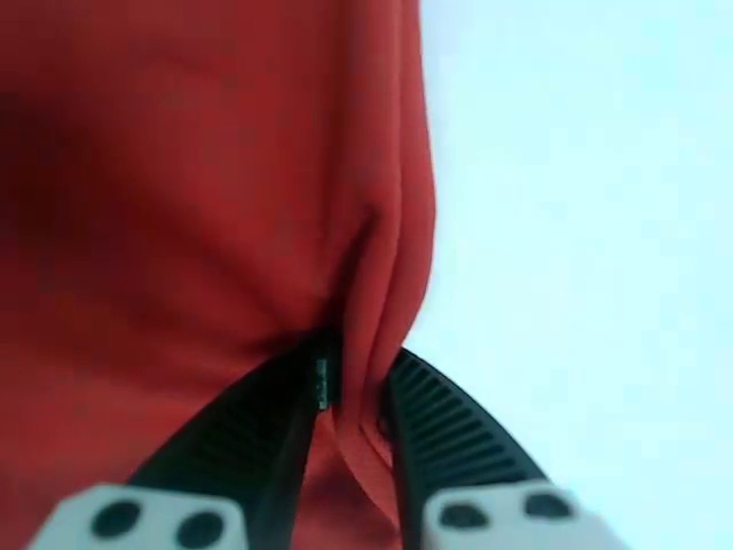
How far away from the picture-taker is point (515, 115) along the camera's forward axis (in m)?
0.120

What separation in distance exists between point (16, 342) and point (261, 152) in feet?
0.259

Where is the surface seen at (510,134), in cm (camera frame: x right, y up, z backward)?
(3.1, 3.3, -12.2)

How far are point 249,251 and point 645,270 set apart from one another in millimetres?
102

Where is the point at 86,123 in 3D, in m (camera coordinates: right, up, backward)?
(-0.061, 0.032, -0.110)

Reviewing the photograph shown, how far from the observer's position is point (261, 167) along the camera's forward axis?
0.118 metres

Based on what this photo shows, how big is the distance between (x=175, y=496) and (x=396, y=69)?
8.8cm

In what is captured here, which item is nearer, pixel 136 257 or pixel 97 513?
pixel 97 513

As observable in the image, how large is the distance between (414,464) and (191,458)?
38 mm

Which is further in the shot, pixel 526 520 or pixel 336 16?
pixel 336 16

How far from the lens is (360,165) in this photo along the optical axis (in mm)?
115

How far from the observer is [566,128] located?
0.398 ft

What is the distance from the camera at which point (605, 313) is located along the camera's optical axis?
0.462ft

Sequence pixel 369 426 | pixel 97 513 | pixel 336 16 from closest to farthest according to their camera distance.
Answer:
1. pixel 97 513
2. pixel 336 16
3. pixel 369 426

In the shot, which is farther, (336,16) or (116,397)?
(116,397)

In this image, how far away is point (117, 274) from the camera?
0.409 ft

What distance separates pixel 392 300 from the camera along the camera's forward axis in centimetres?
12.8

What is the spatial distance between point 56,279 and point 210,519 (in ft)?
0.265

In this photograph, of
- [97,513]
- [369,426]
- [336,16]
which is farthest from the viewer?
[369,426]

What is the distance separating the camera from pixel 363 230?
0.397 ft

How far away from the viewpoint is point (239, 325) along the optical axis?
0.434ft

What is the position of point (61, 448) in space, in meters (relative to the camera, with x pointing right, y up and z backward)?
(-0.088, -0.048, -0.144)

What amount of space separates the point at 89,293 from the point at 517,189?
0.107m
